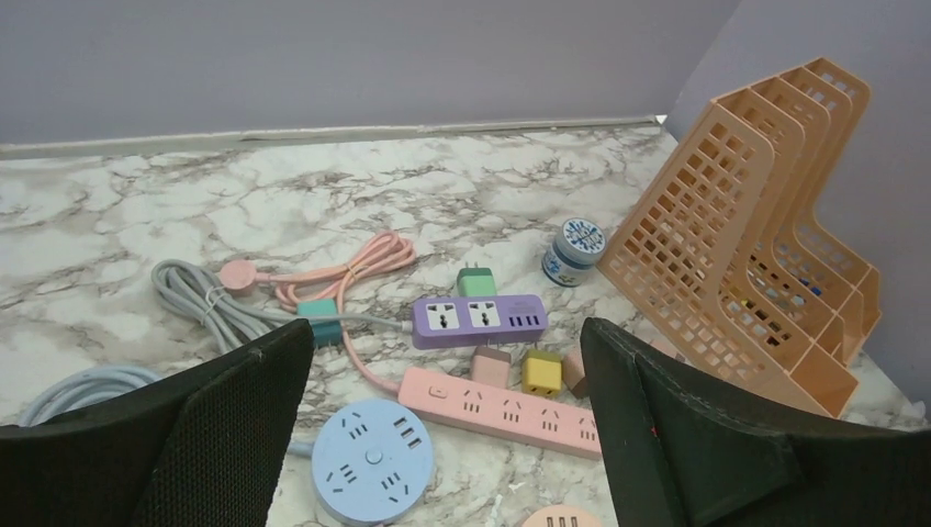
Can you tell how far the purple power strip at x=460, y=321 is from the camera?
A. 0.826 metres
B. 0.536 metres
B
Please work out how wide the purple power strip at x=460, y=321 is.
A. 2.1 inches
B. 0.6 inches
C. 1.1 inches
A
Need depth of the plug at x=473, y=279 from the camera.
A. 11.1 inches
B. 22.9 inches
B
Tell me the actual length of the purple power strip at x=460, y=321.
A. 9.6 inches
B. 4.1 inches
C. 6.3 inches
C
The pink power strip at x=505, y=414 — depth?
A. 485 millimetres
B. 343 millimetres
A
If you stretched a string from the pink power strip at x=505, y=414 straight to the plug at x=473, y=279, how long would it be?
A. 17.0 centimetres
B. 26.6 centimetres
A
